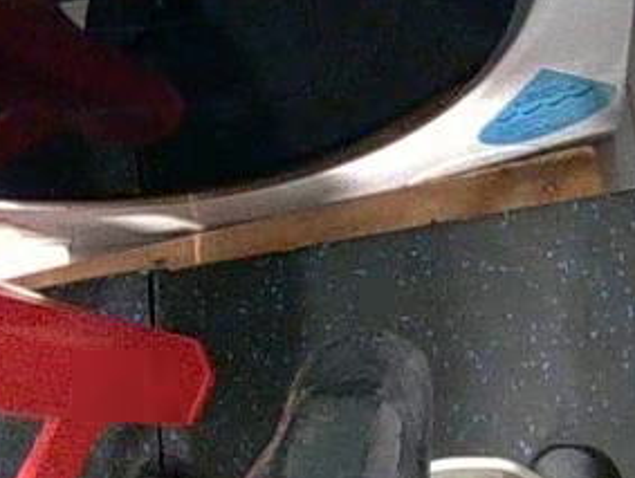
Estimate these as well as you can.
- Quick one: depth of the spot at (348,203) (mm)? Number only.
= 724
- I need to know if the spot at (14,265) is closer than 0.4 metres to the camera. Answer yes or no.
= no
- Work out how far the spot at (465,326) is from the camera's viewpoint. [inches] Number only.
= 25.2
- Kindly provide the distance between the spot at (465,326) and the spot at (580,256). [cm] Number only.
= 9.5
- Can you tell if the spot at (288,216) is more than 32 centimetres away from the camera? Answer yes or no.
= yes
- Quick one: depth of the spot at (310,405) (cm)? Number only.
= 7.6
